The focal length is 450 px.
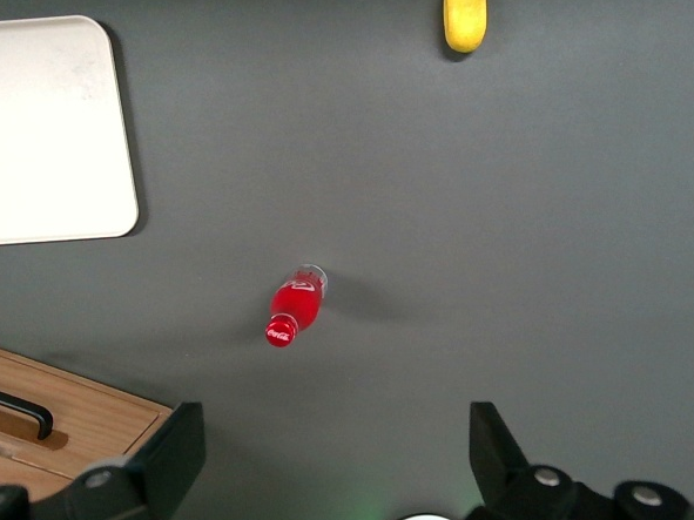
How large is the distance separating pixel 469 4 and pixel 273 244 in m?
0.369

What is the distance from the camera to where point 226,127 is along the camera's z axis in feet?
1.894

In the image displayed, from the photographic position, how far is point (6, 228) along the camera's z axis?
619 millimetres

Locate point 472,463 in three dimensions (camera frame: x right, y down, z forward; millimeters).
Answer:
(38, 62, 136)

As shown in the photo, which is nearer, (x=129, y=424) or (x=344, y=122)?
(x=344, y=122)

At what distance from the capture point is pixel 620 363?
622 mm

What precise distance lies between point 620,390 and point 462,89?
18.68 inches

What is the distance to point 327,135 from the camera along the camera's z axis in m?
0.573

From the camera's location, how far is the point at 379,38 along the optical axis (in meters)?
0.546

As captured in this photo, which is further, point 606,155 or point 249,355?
point 249,355

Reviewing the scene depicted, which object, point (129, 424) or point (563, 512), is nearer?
point (563, 512)

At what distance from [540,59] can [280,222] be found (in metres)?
0.385

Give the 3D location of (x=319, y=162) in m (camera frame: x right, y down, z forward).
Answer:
(-0.034, -0.125, 0.581)

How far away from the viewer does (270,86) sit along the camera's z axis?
56.4cm

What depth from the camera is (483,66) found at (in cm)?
54.7

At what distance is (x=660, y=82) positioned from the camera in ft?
1.780

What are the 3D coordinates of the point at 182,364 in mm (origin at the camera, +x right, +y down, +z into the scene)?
(-234, 149, 652)

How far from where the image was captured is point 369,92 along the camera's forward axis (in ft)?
1.837

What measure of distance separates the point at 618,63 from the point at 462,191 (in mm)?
244

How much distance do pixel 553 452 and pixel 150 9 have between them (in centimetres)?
80.8

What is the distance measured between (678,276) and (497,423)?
0.622m
